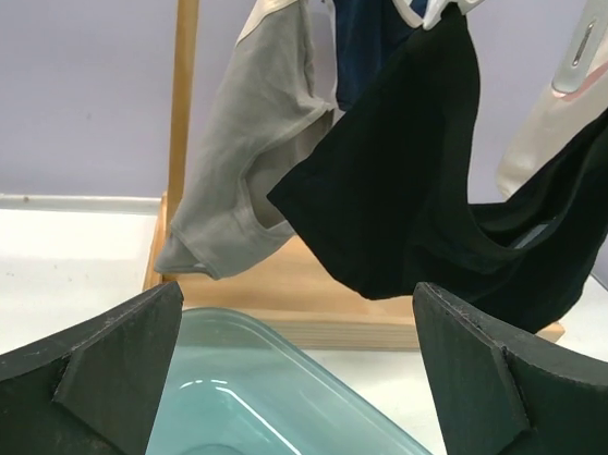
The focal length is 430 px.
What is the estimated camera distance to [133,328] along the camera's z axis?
0.112 meters

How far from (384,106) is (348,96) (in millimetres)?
290

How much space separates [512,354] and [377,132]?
9.46 inches

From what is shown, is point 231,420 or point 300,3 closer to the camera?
point 300,3

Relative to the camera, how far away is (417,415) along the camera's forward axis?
0.482m

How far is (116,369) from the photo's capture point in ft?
0.335

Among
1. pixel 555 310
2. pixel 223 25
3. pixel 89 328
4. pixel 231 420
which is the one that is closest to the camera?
pixel 89 328

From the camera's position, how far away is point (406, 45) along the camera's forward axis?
0.273m

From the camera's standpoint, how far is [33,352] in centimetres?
8.7

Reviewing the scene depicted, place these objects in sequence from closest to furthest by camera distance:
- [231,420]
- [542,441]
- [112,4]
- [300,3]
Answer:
[542,441] < [300,3] < [231,420] < [112,4]

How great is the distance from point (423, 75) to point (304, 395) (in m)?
0.314

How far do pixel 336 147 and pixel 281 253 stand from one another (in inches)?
13.41

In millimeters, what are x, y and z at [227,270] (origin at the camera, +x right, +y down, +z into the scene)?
(-73, 41, 407)

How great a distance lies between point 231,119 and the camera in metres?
0.341

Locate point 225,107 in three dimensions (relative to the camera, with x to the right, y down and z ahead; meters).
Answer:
(-0.062, -0.095, 0.340)

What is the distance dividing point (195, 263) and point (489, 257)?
266mm

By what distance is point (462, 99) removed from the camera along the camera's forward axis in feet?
0.842

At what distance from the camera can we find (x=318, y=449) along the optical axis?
413mm

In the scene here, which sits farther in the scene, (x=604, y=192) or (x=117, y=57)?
(x=117, y=57)

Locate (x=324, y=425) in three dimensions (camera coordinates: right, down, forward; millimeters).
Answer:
(20, 195, 411)

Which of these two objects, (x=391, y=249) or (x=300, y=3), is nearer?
(x=300, y=3)

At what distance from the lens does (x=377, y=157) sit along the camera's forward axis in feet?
1.016

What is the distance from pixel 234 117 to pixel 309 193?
0.276 ft
